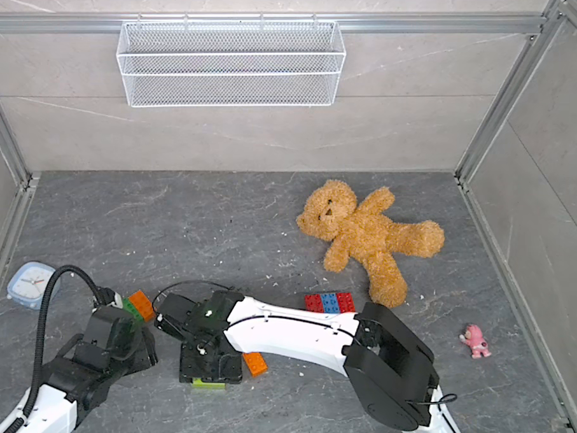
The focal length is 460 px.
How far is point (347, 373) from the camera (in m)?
0.510
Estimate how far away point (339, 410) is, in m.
0.852
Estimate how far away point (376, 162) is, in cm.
123.9
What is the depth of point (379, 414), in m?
0.536
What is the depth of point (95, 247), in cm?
108.6
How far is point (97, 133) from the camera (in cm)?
116.8
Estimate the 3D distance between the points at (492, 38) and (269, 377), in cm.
84.1
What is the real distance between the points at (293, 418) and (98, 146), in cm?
79.5
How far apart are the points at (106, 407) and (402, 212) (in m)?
0.815
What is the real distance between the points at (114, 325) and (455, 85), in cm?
92.0
